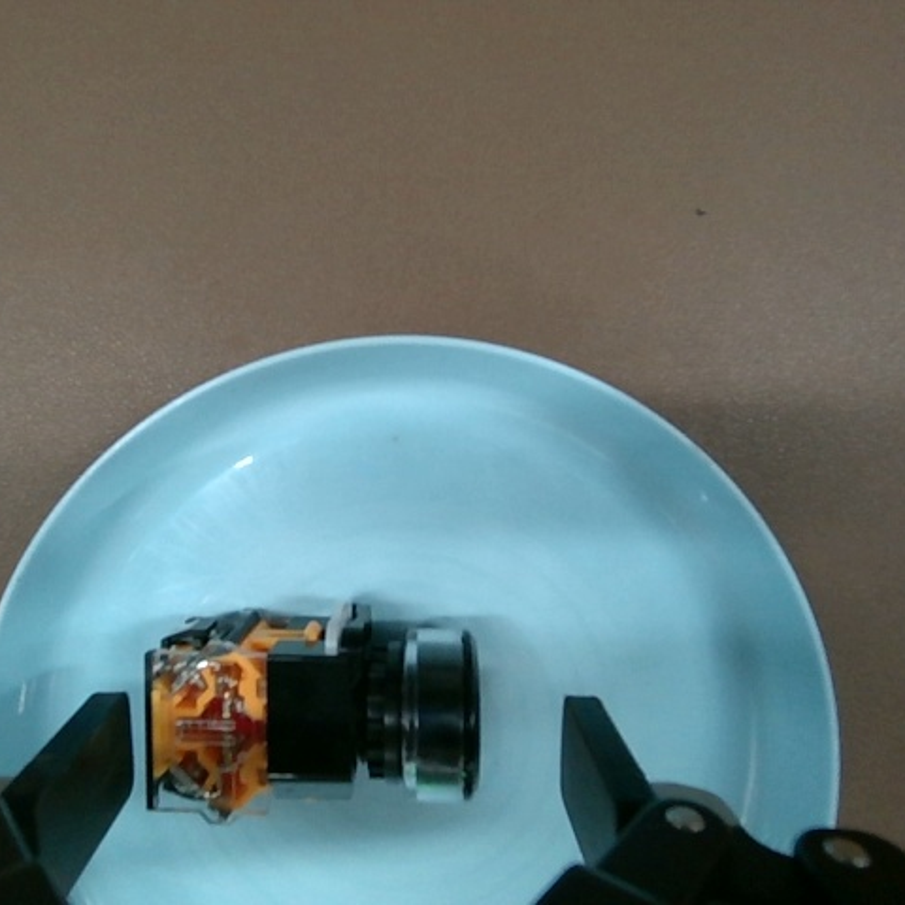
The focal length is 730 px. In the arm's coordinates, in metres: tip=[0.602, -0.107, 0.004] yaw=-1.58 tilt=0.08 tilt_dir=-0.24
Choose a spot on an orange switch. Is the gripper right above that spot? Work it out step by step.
Orange switch: at (313, 707)
Where the gripper would land: (346, 736)
Error right in the image ≈ -0.005 m
Error up in the image ≈ 0.013 m
Image right, in the arm's axes = (cos(yaw), sin(yaw)) = (cos(-1.58), sin(-1.58)) = (-0.009, -1.000)
Image up, in the arm's axes = (-sin(yaw), cos(yaw)) = (1.000, -0.009)
Move = error right × image right + error up × image up = -0.005 × (-0.009, -1.000) + 0.013 × (1.000, -0.009) = (0.013, 0.005) m
Target = tip + move = (0.602, -0.107) + (0.013, 0.005) = (0.615, -0.102) m
Length of the move = √(0.013² + 0.005²) = 0.014 m
Lined up (within 0.02 m)? 0.014 < 0.02, so yes
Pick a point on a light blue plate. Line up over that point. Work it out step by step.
Light blue plate: at (406, 474)
Where the gripper would land: (346, 736)
Error right in the image ≈ 0.014 m
Error up in the image ≈ 0.059 m
Image right, in the arm's axes = (cos(yaw), sin(yaw)) = (cos(-1.58), sin(-1.58)) = (-0.009, -1.000)
Image up, in the arm's axes = (-sin(yaw), cos(yaw)) = (1.000, -0.009)
Move = error right × image right + error up × image up = 0.014 × (-0.009, -1.000) + 0.059 × (1.000, -0.009) = (0.059, -0.015) m
Target = tip + move = (0.602, -0.107) + (0.059, -0.015) = (0.661, -0.122) m
Length of the move = √(0.059² + (-0.015)²) = 0.061 m
Lined up already (within 0.02 m)? 0.061 ≥ 0.02, so no
